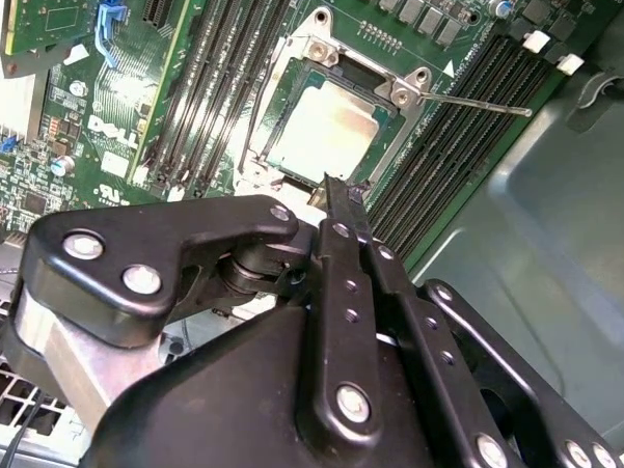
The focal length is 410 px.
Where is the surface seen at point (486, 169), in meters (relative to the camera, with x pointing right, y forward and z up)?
(0.096, 0.226, 0.035)

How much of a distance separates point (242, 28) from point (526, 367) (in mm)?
174

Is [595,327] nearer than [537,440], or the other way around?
[537,440]

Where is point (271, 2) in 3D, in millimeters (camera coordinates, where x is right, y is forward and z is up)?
(-18, 181, 103)

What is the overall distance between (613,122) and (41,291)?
21.1cm

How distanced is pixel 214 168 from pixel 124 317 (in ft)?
0.545

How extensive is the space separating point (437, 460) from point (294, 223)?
6.7 cm

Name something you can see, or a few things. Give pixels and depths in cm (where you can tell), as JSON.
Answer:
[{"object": "cpu", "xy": [326, 127], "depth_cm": 20.4}, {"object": "thin locking lever", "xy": [482, 105]}]

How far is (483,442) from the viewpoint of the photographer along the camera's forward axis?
6.7 centimetres

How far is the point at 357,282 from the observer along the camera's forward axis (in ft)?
0.317

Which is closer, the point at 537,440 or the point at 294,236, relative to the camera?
the point at 537,440

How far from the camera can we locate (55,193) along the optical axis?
0.755ft

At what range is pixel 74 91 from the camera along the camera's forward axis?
198mm

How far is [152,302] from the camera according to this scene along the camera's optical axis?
0.066 metres

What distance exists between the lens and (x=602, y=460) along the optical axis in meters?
0.084

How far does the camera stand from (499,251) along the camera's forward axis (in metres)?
0.200

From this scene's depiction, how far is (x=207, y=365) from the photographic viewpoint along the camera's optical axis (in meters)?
0.064

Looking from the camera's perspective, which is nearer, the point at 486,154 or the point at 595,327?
the point at 595,327
